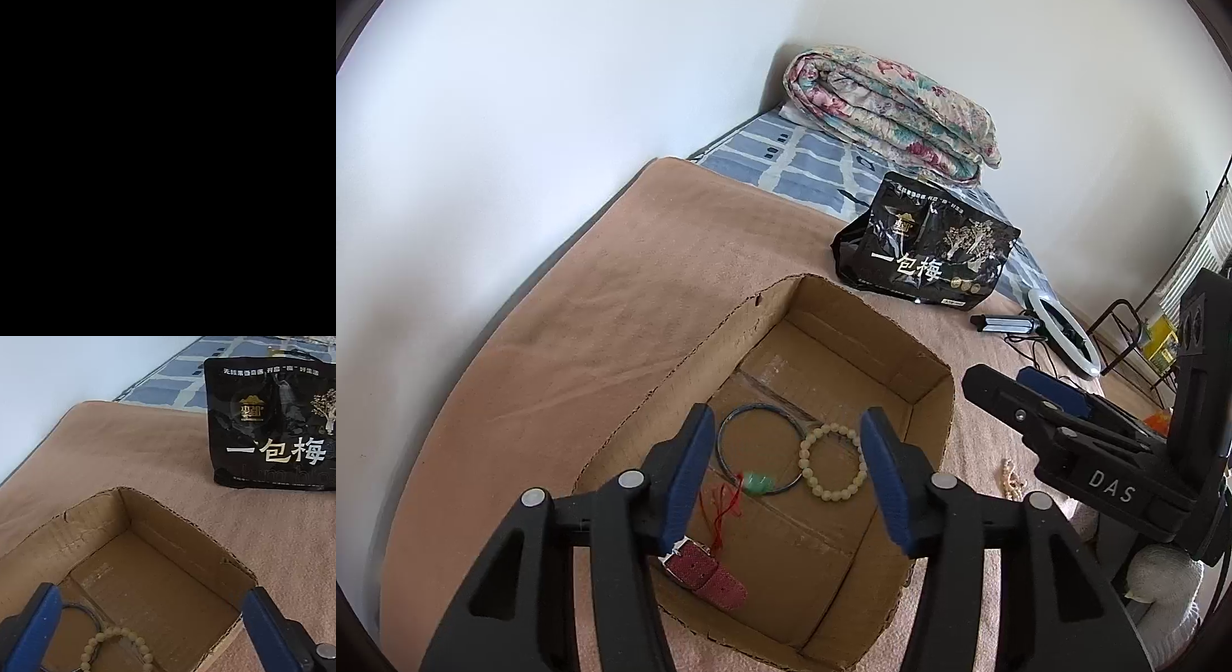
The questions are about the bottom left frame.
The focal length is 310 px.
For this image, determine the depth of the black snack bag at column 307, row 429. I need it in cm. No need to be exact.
29 centimetres, roughly.
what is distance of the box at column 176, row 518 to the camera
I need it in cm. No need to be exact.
That's 24 centimetres.
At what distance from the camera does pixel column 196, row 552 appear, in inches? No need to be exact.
Roughly 10 inches.
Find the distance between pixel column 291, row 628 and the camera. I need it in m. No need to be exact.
It's 0.08 metres away.
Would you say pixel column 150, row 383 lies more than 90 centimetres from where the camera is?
no
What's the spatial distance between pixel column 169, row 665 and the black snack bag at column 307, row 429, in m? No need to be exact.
Roughly 0.26 metres in a straight line.
